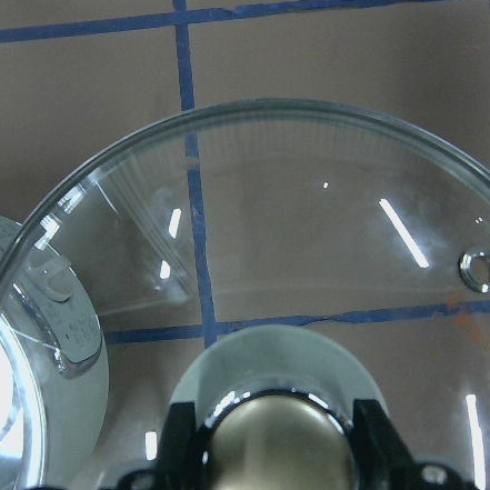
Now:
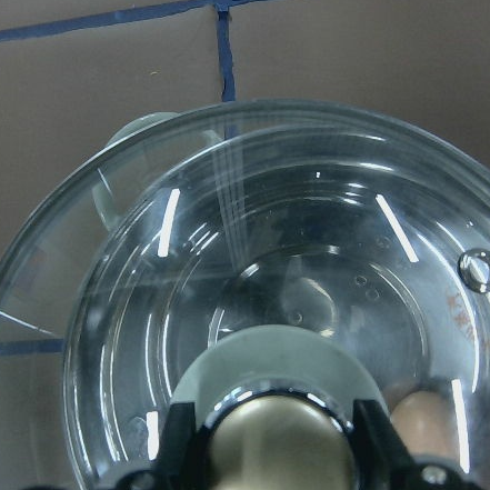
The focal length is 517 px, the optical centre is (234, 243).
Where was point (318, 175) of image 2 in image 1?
out of view
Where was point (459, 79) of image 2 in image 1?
[77, 134]
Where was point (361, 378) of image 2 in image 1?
moved
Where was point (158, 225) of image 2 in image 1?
out of view
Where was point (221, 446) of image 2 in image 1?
moved
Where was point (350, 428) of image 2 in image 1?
moved
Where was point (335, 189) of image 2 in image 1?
out of view
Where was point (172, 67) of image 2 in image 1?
out of view
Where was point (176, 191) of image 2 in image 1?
out of view
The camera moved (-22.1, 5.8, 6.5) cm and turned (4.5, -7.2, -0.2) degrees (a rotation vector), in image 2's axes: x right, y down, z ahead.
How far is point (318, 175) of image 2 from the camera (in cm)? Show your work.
Match in image 1: out of view, so can't triangulate
Depth: about 21.9 cm
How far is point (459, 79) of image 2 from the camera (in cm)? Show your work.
Match in image 1: (77, 134)
Lens distortion: small
With the camera's turn undone = (77, 134) rotated by (-4.5, 7.2, 0.2) degrees = (148, 178)
Disparity in x = 148 - 459 = -311 px
Pixels from centre = 148 - 234 = -86 px
Depth = (focal length * move right - pixels from centre * move ahead) / disparity = (517 * (-22.1) - (-86) * 6.5) / (-311) = (-11425.7 - (-559)) / (-311) = -10866.7 / (-311) = 34.9 cm
